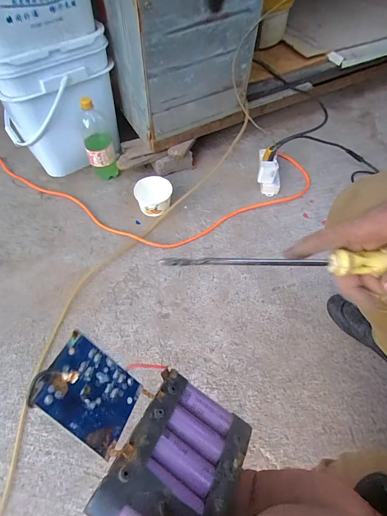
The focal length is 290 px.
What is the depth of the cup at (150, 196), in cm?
81.7
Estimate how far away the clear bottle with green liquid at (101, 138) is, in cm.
83.2
